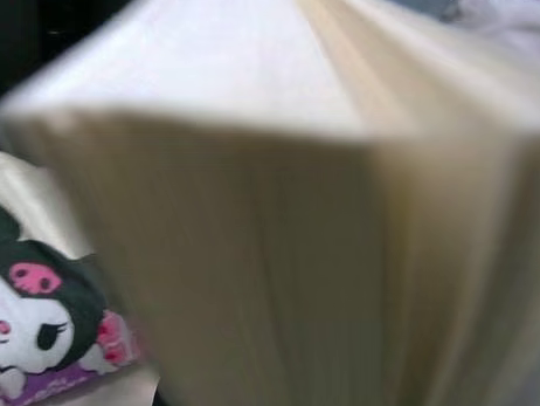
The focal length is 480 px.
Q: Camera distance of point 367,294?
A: 6.2 cm.
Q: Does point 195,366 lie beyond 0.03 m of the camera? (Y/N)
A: Y.
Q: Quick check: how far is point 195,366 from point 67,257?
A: 38.7 cm.
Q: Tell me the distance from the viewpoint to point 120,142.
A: 6.4 cm.
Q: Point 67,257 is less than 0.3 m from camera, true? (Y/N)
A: N.
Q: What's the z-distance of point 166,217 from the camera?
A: 6.3 cm.
